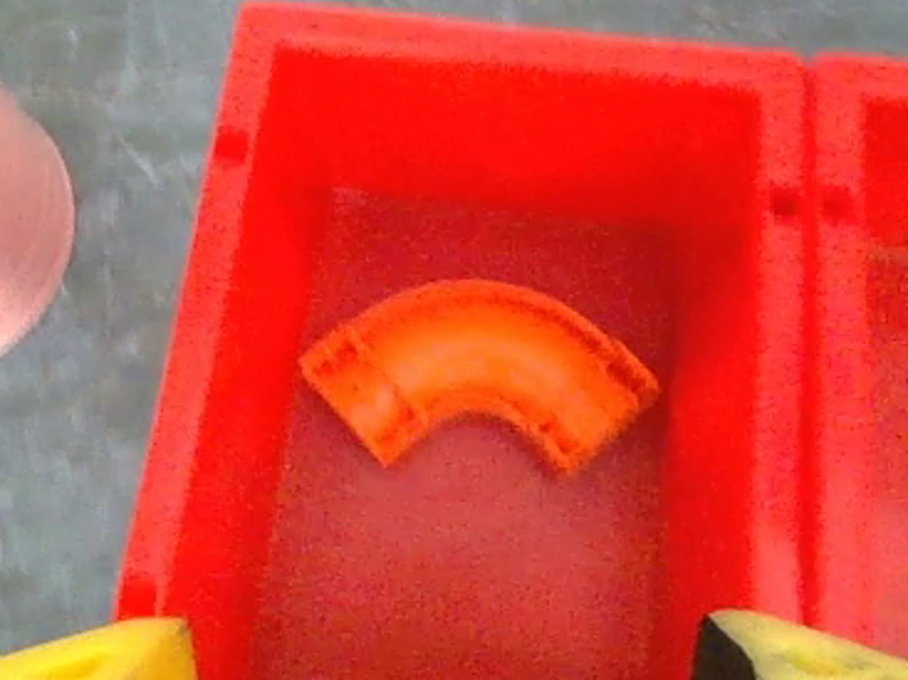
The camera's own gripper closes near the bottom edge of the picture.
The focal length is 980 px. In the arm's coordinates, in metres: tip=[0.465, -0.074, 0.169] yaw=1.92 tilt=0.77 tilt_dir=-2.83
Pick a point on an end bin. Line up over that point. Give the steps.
End bin: pixel (233, 330)
Going straight down, the gripper lands at: (420, 641)
Error right in the image ≈ -0.038 m
Error up in the image ≈ 0.062 m
Image right, in the arm's axes = (cos(yaw), sin(yaw)) = (cos(1.92), sin(1.92)) = (-0.342, 0.940)
Image up, in the arm's axes = (-sin(yaw), cos(yaw)) = (-0.940, -0.342)
Move = error right × image right + error up × image up = -0.038 × (-0.342, 0.940) + 0.062 × (-0.940, -0.342) = (-0.045, -0.057) m
New position = tip + move = (0.465, -0.074) + (-0.045, -0.057) = (0.420, -0.131) m
Length of the move = √((-0.045)² + (-0.057)²) = 0.073 m
Lined up already (within 0.02 m)? 0.073 ≥ 0.02, so no
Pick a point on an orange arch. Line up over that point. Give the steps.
Orange arch: pixel (481, 367)
Going straight down, the gripper lands at: (420, 641)
Error right in the image ≈ 0.016 m
Error up in the image ≈ 0.067 m
Image right, in the arm's axes = (cos(yaw), sin(yaw)) = (cos(1.92), sin(1.92)) = (-0.342, 0.940)
Image up, in the arm's axes = (-sin(yaw), cos(yaw)) = (-0.940, -0.342)
Move = error right × image right + error up × image up = 0.016 × (-0.342, 0.940) + 0.067 × (-0.940, -0.342) = (-0.068, -0.008) m
New position = tip + move = (0.465, -0.074) + (-0.068, -0.008) = (0.397, -0.082) m
Length of the move = √((-0.068)² + (-0.008)²) = 0.068 m
Lined up already (within 0.02 m)? 0.068 ≥ 0.02, so no
